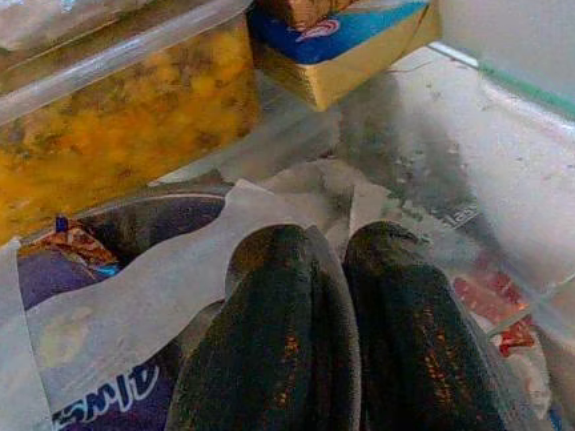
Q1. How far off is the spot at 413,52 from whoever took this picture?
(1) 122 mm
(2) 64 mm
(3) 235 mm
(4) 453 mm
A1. 3

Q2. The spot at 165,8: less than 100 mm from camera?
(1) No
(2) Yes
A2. 1

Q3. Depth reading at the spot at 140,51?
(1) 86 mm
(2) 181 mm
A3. 2

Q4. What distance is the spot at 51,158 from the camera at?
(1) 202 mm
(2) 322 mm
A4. 1

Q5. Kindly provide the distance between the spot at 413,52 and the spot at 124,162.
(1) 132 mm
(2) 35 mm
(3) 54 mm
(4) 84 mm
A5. 1

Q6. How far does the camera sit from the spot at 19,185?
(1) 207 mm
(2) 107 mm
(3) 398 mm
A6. 1

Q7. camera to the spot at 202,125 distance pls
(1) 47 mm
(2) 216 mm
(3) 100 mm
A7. 2

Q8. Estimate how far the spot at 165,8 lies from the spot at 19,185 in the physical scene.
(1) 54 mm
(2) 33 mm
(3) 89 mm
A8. 3

